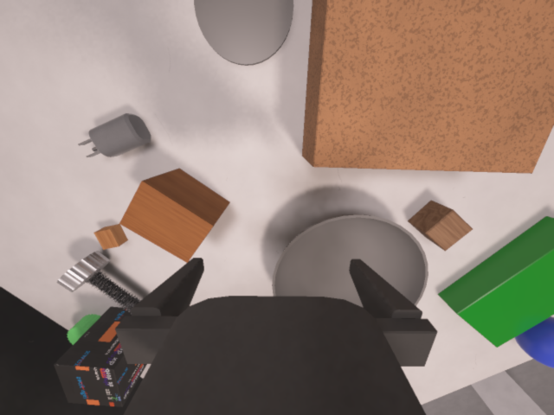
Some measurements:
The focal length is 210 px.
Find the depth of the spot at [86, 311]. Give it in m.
0.309 metres
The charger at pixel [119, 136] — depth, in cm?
19.8 centimetres
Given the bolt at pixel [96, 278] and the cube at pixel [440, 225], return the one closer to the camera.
the cube
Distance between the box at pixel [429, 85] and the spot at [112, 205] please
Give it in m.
0.331 metres
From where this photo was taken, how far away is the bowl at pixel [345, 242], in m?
0.260 metres
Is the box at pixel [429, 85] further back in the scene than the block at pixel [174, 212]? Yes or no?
no
